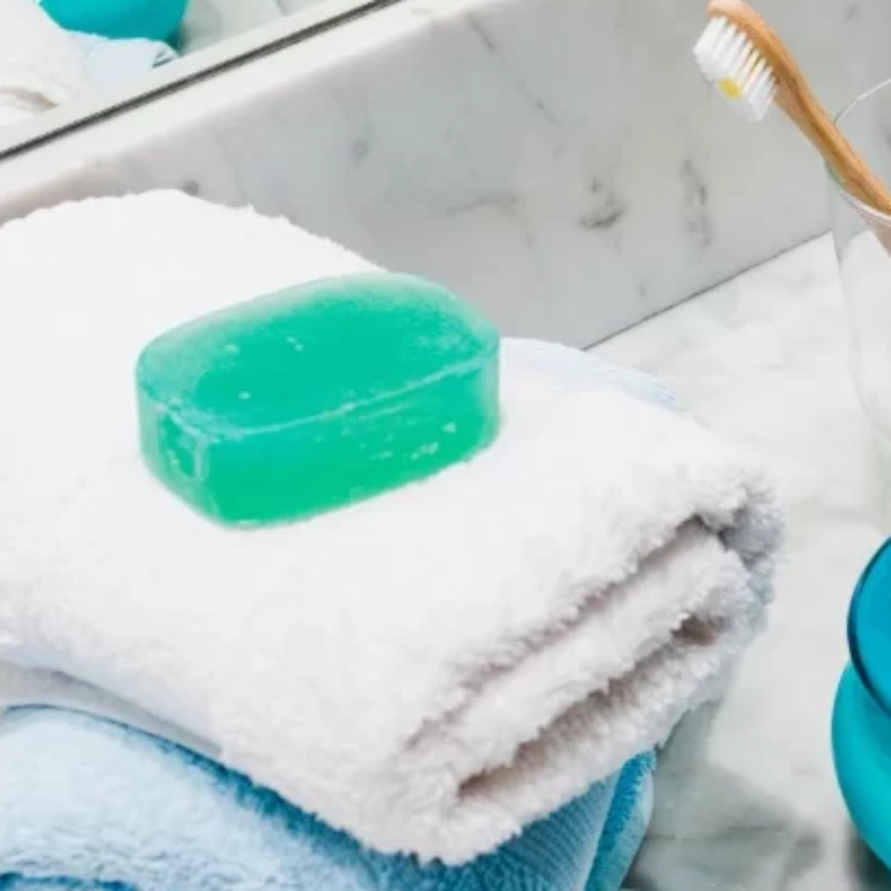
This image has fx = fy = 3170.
Would you say the green bar of soap at pixel column 317, row 397 lies more than 100 cm from where the camera is?
no

Depth to the point at column 614, row 698, please.
approx. 67 cm

Guess how far the point at column 368, row 1 is from the lens.
approx. 87 cm

From this vantage point, how far off is the point at column 861, row 7?
approx. 96 cm

